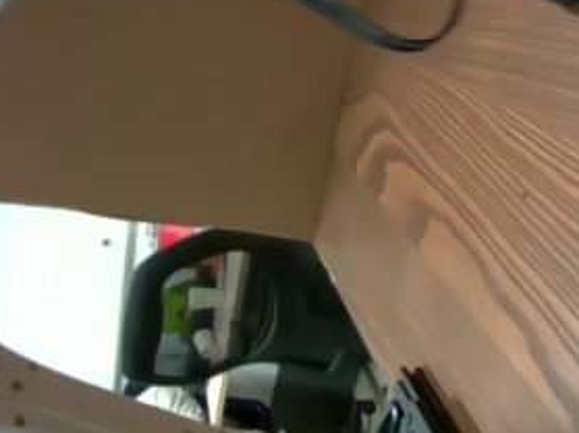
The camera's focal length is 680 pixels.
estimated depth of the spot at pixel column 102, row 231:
2.5 metres
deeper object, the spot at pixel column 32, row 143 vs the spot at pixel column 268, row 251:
the spot at pixel column 268, row 251
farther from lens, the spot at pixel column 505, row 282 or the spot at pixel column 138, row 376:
the spot at pixel column 138, row 376
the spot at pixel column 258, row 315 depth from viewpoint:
1.8 metres
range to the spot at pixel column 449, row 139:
0.6 metres
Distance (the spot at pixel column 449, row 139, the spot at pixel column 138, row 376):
1.2 metres
